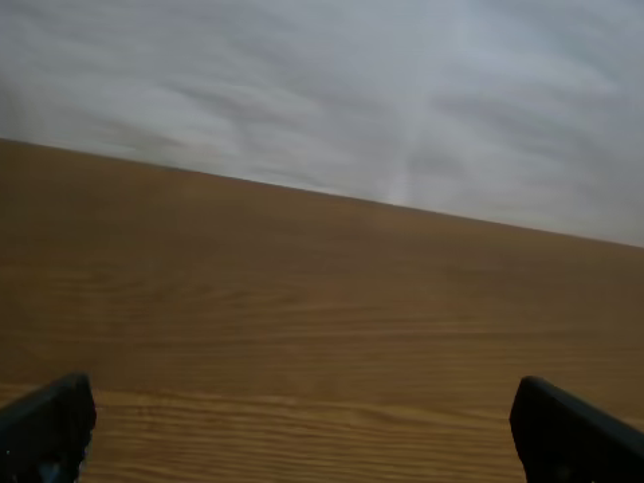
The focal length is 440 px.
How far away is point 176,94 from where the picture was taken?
1.824ft

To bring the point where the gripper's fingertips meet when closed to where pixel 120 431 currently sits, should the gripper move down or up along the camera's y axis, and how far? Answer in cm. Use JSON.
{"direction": "down", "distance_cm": 8.0}

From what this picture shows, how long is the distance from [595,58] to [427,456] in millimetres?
592

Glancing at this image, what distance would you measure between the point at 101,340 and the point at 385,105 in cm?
46.8

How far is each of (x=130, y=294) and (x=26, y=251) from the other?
0.11 m

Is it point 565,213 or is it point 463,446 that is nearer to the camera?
point 463,446

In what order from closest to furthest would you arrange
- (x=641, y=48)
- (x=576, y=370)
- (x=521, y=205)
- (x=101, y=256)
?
(x=101, y=256) < (x=576, y=370) < (x=641, y=48) < (x=521, y=205)

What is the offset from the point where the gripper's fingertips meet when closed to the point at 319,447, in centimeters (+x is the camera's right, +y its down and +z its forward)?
(0.4, 10.0, 19.0)

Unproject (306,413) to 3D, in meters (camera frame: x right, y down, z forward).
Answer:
(-0.011, 0.122, 0.307)

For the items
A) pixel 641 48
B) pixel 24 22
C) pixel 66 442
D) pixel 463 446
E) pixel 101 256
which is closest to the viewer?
pixel 66 442

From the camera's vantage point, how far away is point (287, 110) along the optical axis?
592 millimetres

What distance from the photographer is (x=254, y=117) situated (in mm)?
589

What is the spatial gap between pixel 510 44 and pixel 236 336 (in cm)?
52.3

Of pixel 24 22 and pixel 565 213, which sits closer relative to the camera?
pixel 24 22

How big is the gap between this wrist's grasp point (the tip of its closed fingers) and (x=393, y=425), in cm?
25.0

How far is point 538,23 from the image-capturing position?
0.58 m

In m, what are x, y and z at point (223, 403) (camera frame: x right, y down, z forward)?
(-0.068, 0.111, 0.295)

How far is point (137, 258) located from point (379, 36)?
1.321 feet

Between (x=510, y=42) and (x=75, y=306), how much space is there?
1.974 ft

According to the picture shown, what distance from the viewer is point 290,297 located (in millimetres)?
419

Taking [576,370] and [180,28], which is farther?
[180,28]

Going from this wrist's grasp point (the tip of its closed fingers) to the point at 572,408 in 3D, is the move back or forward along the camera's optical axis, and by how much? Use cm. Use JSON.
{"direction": "back", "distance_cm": 1.7}

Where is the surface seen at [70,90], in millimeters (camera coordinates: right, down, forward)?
(-318, -191, 529)

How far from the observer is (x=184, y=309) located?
14.36 inches

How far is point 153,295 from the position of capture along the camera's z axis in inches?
14.54

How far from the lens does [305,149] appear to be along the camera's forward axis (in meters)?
0.63

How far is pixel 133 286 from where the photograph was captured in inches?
14.67
